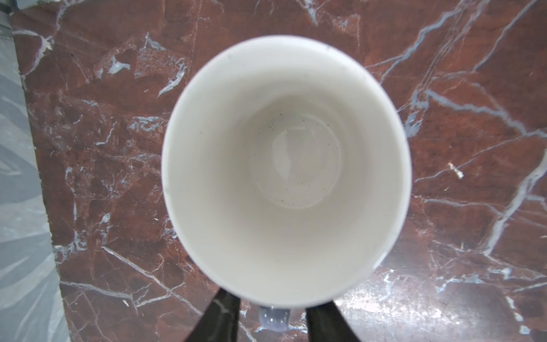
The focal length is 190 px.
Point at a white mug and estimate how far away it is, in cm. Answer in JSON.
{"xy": [287, 175], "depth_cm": 13.7}
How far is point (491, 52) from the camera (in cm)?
11.5
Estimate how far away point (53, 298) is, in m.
0.238
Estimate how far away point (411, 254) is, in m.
0.140
